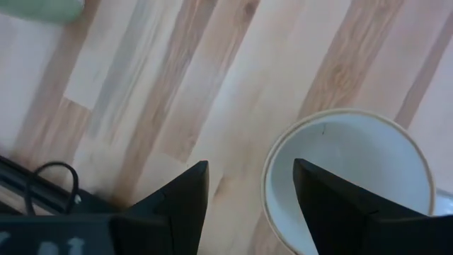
Operator: In this frame rotated by 180 degrees, is the green mug at pixel (52, 10) to the right or left of the cream-white ceramic mug at pixel (348, 140)?
Robot: right
Operator: If you nudge a selection box from the cream-white ceramic mug at pixel (348, 140) to the green mug at pixel (52, 10) on this image using arrow keys, do you press left or right?
Robot: left
Operator: Viewed upside down, would the cream-white ceramic mug at pixel (348, 140) look higher in the photo than the green mug at pixel (52, 10)?
Robot: yes
